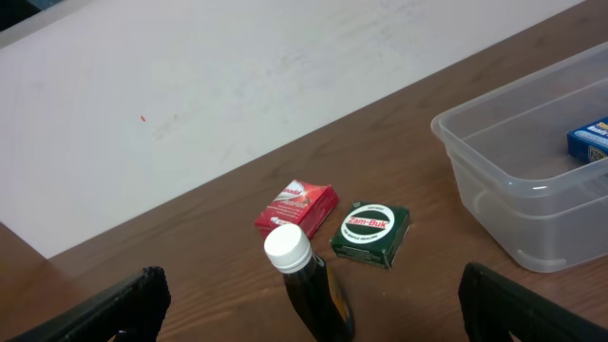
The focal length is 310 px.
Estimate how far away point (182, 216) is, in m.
0.574
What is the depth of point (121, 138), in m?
0.593
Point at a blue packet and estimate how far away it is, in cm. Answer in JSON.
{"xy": [587, 138], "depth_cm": 28.1}
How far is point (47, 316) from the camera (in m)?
0.482
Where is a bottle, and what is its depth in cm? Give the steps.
Position in the image: (319, 303)
Opposite edges: (289, 296), (332, 274)
Span in the image = √((332 - 289)² + (296 - 274)²) = 48 px
Real span ≈ 3.6 cm
Distance = focal length · real span / span in the image = 310 · 3.6 / 48 = 23.2 cm
